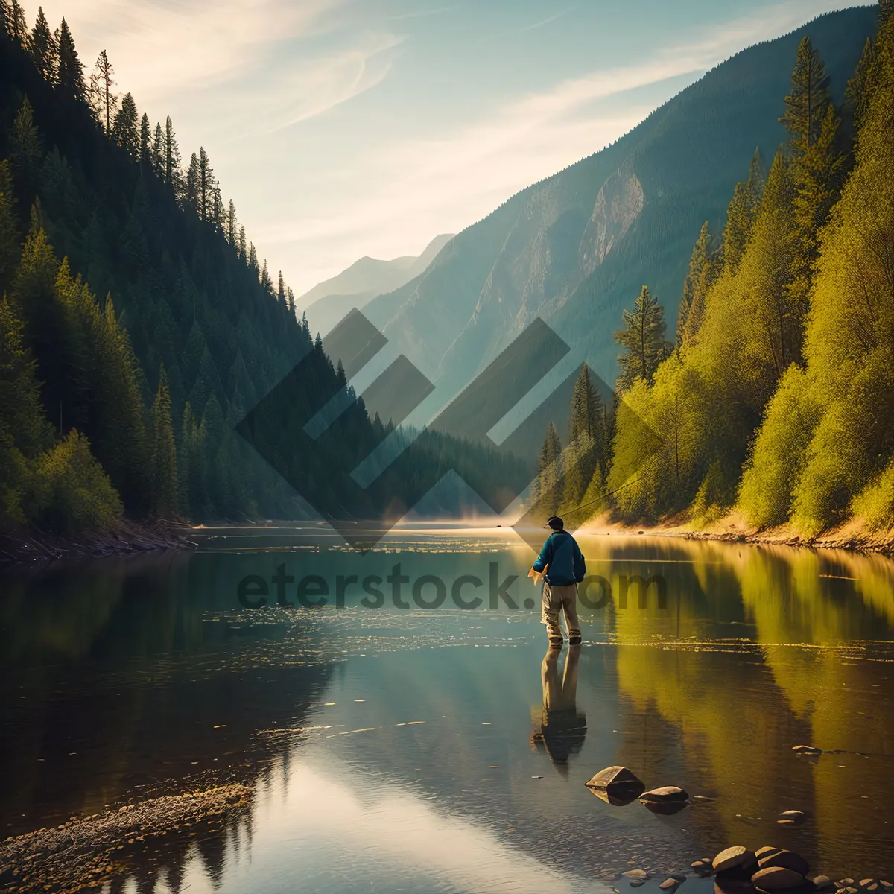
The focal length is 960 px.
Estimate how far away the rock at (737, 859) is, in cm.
713.3
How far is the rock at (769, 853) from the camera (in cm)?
724.6
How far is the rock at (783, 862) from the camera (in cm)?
709.4
